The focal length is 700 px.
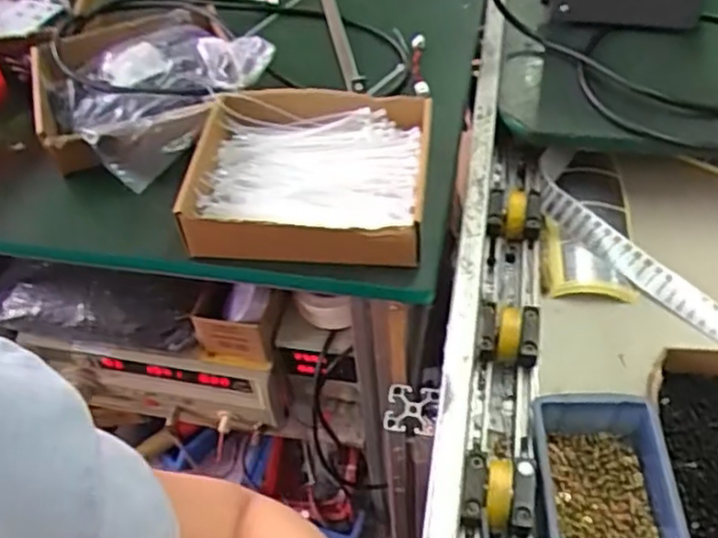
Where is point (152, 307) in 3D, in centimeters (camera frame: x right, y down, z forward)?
(-24.4, 4.5, 83.0)

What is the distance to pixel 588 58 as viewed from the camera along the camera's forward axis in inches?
31.59

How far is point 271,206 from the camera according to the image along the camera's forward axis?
0.64m

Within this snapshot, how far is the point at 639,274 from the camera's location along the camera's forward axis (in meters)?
0.69

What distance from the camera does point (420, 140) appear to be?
0.68 m

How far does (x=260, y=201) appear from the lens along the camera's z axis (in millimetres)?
636

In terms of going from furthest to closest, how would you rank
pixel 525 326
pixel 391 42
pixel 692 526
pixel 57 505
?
pixel 391 42 → pixel 525 326 → pixel 692 526 → pixel 57 505

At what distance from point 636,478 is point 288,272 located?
1.089ft

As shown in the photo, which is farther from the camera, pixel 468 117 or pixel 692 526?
pixel 468 117

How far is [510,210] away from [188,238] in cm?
31.4

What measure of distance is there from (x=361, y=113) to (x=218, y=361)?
35.2 cm

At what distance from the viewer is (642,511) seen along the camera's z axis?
530mm

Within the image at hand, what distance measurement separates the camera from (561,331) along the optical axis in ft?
2.21

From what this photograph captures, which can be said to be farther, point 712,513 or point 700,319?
point 700,319

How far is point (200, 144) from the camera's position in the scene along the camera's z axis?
27.25 inches

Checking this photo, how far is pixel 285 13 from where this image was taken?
889 mm

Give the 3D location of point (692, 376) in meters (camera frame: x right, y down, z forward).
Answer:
(0.287, 0.093, 0.603)

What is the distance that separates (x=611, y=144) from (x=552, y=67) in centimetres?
13.2

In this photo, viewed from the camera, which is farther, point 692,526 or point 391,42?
point 391,42

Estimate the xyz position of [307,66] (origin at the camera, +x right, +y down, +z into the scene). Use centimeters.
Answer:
(-6.9, -26.9, 93.1)

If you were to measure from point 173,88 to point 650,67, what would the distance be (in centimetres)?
56.1

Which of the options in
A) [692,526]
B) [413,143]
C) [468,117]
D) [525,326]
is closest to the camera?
[692,526]

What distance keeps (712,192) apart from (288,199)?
0.46 meters
